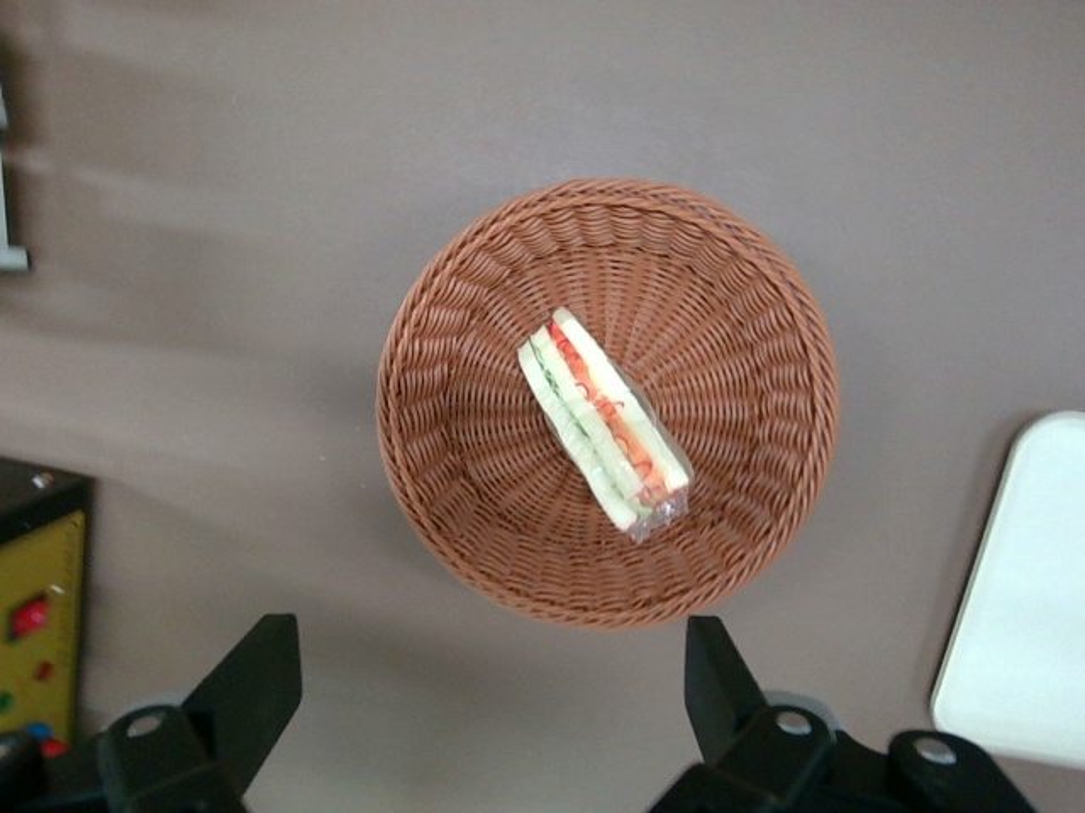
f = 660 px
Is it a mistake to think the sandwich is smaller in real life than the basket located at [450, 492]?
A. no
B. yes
A
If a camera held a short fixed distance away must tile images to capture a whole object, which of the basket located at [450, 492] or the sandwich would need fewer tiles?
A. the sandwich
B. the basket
A
